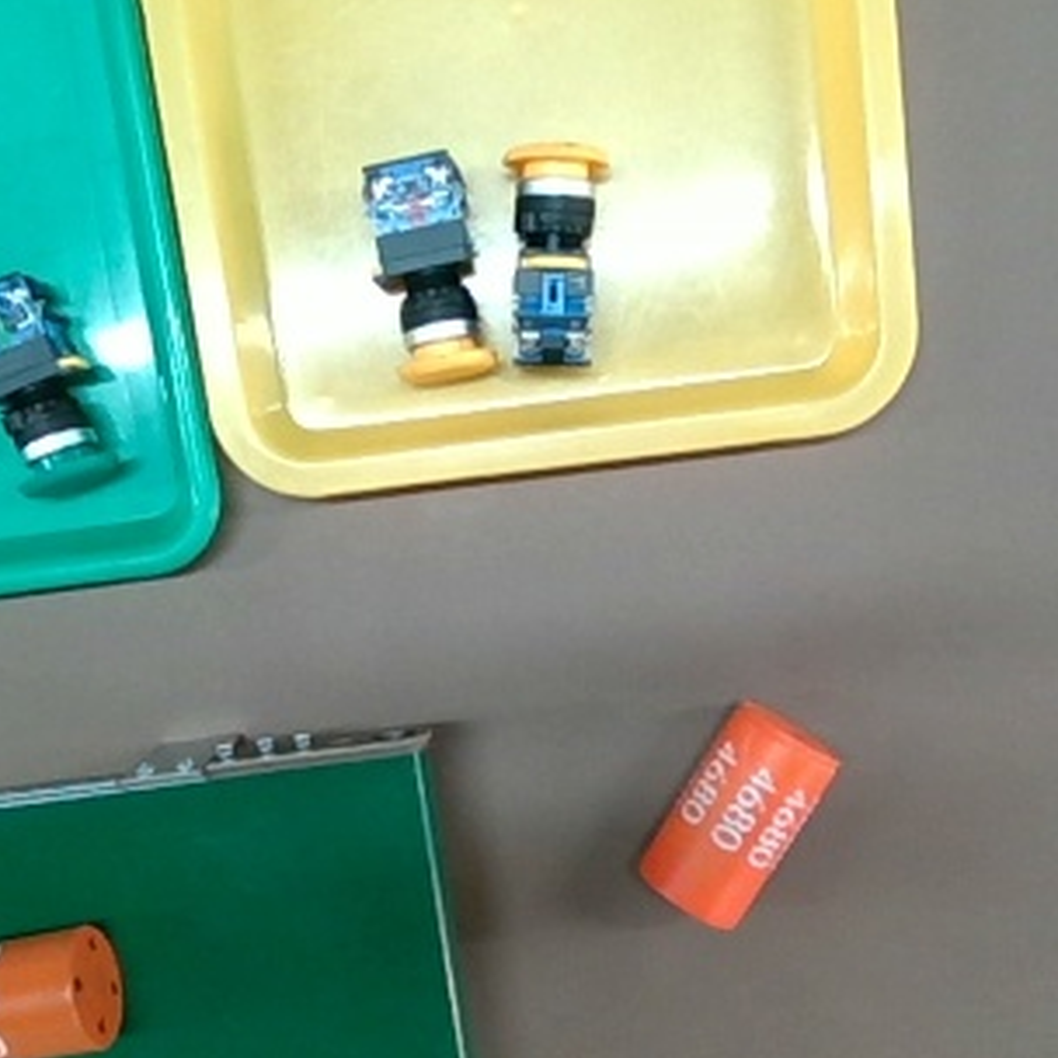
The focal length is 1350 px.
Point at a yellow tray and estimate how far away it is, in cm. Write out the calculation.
Location: (346, 12)
Endpoints: (176, 181), (898, 121)
Apparent size = sqrt((898 - 176)**2 + (181 - 121)**2) = 724 px
True size ~ 26.2 cm
Depth = focal length * true size / apparent size = 1350 * 26.2 / 724 = 48.9 cm
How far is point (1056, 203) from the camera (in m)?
0.51
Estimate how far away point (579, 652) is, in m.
0.55
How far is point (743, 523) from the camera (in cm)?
53.6
